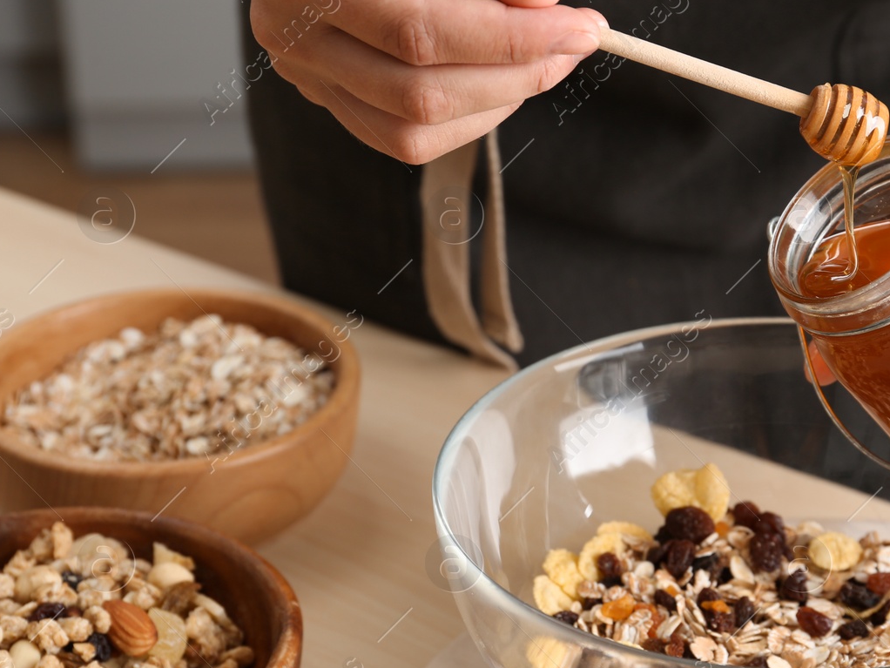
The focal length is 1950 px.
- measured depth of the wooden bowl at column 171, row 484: 648 mm.
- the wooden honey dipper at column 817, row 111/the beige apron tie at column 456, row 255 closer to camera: The wooden honey dipper.
